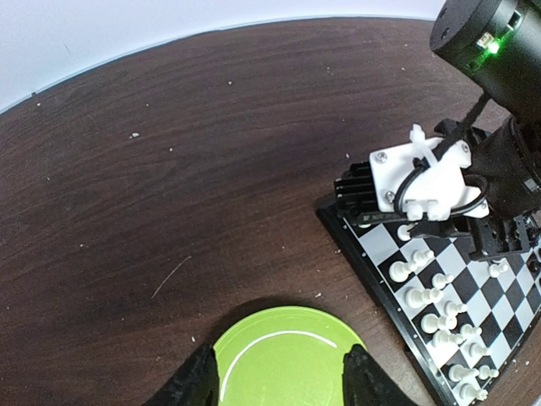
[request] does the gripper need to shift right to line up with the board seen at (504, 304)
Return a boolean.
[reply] True
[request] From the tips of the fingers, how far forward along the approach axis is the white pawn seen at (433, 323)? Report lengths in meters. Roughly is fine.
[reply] 0.11 m.
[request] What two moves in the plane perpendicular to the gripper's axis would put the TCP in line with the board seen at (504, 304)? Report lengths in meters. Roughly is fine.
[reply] Right: 0.26 m, down: 0.11 m.
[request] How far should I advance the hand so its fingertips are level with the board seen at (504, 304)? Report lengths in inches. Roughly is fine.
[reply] 5 in.
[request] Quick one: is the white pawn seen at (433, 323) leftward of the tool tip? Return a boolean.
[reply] False
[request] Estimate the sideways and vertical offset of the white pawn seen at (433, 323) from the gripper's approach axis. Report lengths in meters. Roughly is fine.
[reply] Right: 0.15 m, down: 0.11 m.
